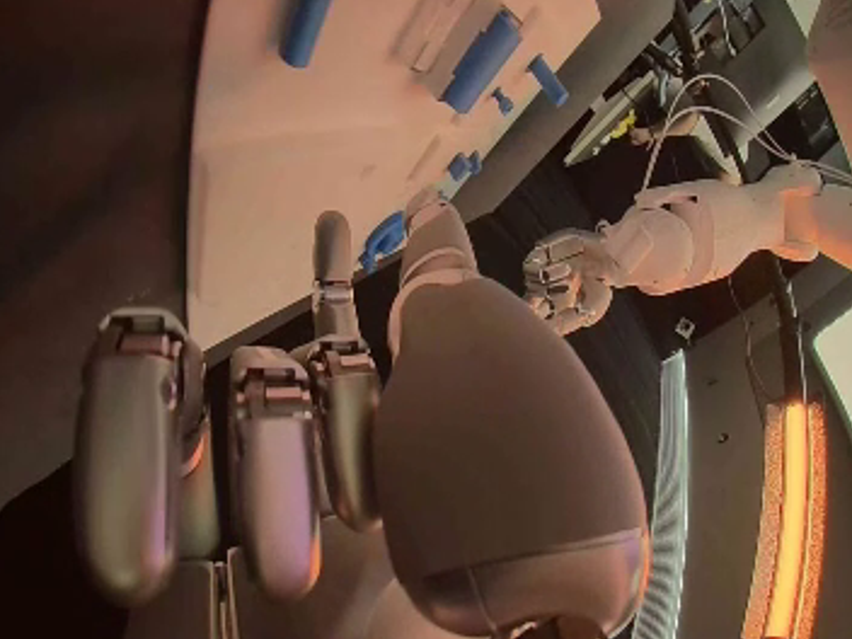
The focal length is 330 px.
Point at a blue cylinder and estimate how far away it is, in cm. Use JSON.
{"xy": [497, 44], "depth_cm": 16.4}
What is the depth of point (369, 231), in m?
0.382
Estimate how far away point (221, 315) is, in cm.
28.3
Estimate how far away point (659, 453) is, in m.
2.196
